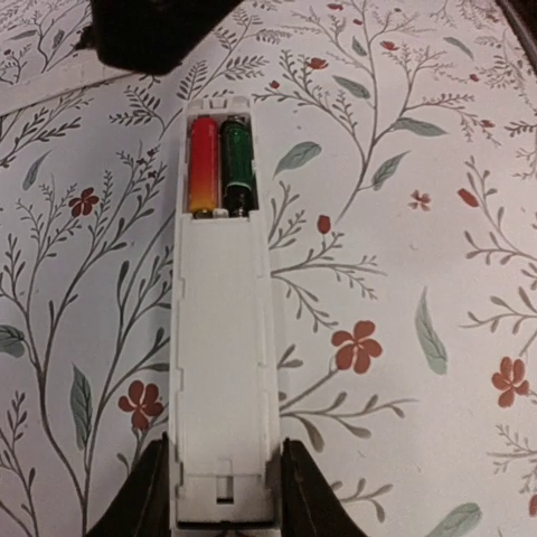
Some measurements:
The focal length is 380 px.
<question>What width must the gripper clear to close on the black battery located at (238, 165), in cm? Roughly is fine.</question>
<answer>1</answer>
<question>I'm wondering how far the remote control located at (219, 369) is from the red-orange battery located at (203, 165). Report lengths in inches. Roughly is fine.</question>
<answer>3</answer>
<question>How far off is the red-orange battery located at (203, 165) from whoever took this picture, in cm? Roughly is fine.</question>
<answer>13</answer>
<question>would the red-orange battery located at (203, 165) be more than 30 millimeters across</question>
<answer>no</answer>
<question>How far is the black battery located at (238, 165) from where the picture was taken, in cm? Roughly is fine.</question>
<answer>13</answer>
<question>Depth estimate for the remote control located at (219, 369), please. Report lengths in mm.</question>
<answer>98</answer>
